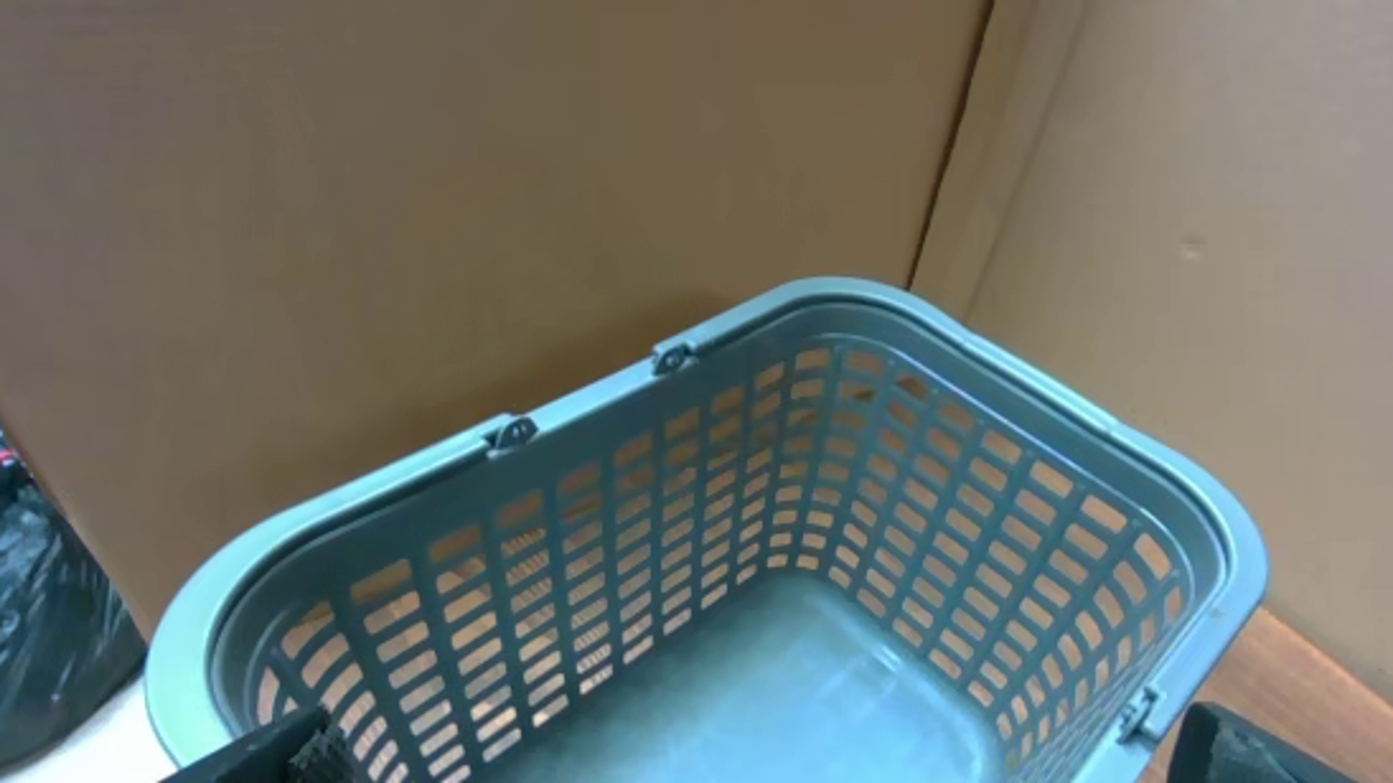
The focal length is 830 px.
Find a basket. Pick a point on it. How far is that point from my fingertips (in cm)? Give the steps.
Where the fingertips would meet: pixel (753, 751), depth: about 9.5 cm
Basket: pixel (1066, 458), depth: about 46.9 cm
Ahead = object depth - fingertip depth = 46.9 - 9.5 = 37.4 cm
Right of the fingertips: about 17.4 cm
Down from the fingertips: about -3.4 cm
Distance = sqrt(ahead^2 + right^2 + down^2) = sqrt(37.4^2 + 17.4^2 + (-3.4)^2) = 41.4 cm
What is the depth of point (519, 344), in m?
0.587
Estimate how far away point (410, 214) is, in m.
0.481
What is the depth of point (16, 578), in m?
1.157
